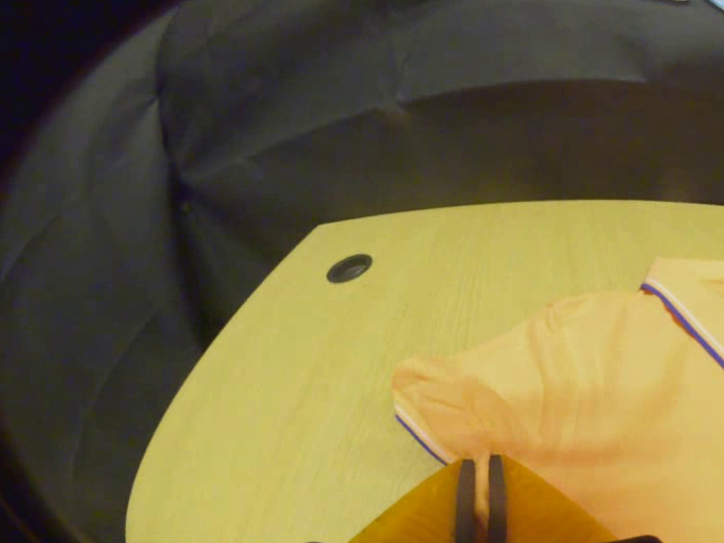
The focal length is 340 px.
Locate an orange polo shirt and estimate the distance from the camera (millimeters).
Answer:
(666, 423), 101 millimeters

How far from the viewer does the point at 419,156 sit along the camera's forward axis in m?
0.426

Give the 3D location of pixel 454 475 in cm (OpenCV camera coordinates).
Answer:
(3.1, 9.4, 10.8)

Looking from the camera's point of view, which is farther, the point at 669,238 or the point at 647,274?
the point at 669,238

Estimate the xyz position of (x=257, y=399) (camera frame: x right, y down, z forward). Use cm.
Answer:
(-9.7, 11.5, 25.7)

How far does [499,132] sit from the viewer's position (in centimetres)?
36.0

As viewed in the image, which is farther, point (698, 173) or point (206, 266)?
point (206, 266)

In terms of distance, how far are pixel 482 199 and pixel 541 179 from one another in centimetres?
8.8

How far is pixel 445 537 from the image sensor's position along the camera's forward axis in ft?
0.219

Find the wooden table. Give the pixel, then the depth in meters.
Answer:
(281, 434), 0.215 meters

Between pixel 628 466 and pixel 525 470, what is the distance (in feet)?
0.201

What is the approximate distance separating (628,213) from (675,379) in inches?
11.19

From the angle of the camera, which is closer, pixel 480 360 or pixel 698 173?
pixel 480 360

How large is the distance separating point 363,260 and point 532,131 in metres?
0.274

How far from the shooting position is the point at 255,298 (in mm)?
427

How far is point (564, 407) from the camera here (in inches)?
5.28

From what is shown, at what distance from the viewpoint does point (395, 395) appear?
169mm

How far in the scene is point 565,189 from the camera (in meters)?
0.366

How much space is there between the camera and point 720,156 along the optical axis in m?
0.214
